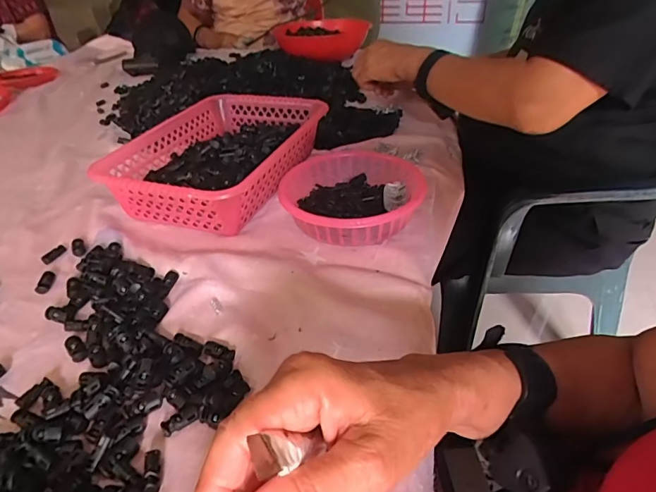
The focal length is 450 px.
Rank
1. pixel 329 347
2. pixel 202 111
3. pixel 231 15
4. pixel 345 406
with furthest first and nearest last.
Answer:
pixel 231 15
pixel 202 111
pixel 329 347
pixel 345 406

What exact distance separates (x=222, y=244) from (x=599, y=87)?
48.0 centimetres

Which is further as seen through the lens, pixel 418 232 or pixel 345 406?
pixel 418 232

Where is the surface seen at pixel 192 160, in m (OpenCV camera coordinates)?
(-0.189, -0.119, 0.625)

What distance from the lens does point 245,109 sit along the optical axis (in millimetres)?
721

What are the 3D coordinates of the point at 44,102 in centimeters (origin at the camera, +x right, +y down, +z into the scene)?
(-60.3, -30.6, 95.5)

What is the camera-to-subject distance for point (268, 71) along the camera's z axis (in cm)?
92.5

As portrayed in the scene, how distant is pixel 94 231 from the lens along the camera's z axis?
1.796 ft

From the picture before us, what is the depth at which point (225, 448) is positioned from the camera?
191 millimetres

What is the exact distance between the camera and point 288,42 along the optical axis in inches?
40.42

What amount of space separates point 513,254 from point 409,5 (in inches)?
65.94

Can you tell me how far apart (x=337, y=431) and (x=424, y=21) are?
6.948 feet

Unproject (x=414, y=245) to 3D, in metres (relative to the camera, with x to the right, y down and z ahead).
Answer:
(0.097, 0.000, 0.503)

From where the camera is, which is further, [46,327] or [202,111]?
[202,111]

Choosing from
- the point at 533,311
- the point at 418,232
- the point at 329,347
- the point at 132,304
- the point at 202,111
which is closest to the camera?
the point at 329,347

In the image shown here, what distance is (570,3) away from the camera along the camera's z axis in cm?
57.9

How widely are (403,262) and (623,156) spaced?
0.361m

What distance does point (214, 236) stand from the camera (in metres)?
0.528

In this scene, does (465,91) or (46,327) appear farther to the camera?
(465,91)

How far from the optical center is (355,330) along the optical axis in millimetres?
408

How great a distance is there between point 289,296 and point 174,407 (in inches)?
5.57

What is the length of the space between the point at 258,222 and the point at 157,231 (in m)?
0.124

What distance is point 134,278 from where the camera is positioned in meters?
0.466
